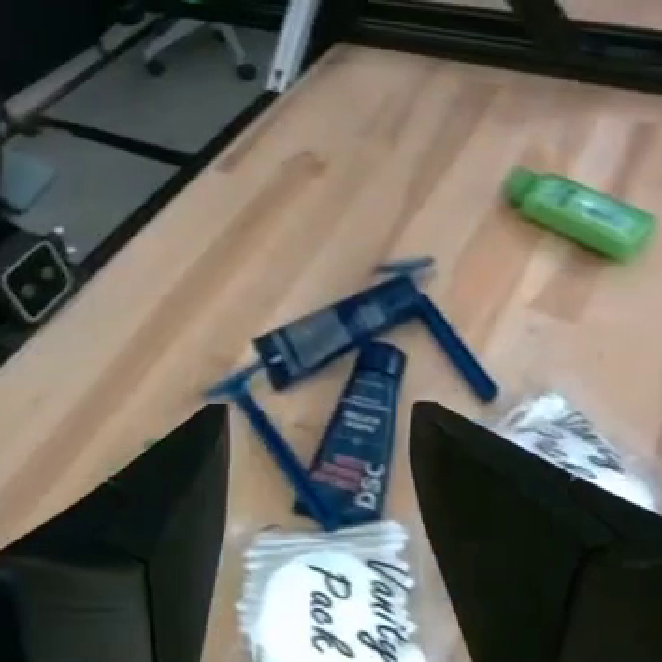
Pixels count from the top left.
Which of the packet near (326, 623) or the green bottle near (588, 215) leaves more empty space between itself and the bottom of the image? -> The green bottle.
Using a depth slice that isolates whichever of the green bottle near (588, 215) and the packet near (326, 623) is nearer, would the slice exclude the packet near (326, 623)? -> No.
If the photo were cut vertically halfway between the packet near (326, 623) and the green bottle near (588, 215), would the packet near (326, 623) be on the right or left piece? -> Left.
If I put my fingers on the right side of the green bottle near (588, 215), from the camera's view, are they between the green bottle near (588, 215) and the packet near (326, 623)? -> No.
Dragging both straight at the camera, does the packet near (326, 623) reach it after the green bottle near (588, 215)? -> No.
